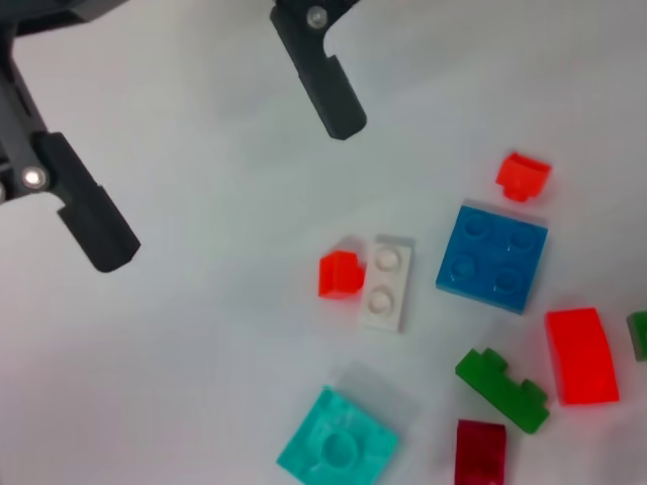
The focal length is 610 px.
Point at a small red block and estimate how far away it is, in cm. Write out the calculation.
Position in the image: (522, 176)
Endpoints: (499, 170), (543, 187)
Apparent size = √((543 - 499)² + (187 - 170)²) = 47 px
True size ≈ 1.6 cm
Distance from the camera = focal length × true size / apparent size = 610 × 1.6 / 47 = 20.8 cm
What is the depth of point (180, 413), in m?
0.237
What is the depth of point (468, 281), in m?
0.216
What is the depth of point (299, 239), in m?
0.244
